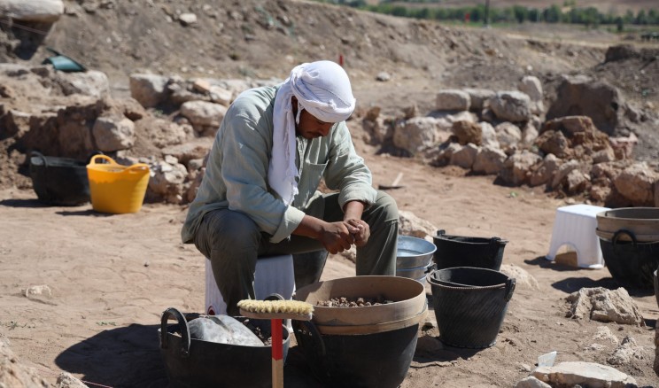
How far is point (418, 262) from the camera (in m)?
4.570
